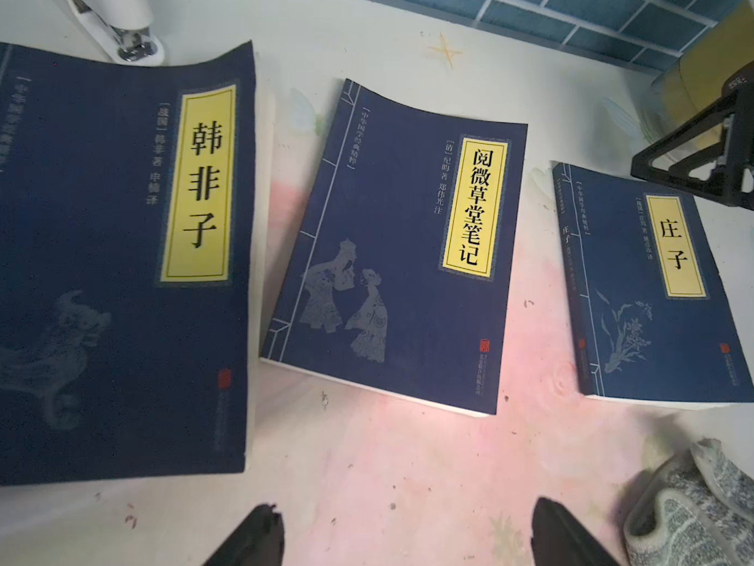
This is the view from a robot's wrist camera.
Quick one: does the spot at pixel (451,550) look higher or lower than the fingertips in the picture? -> lower
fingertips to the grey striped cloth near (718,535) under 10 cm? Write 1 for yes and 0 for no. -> 0
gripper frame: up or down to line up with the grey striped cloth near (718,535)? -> down
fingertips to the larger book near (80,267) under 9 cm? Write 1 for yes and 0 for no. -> 0
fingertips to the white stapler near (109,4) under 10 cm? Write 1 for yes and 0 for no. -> 0
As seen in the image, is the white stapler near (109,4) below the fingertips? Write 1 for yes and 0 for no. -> 0
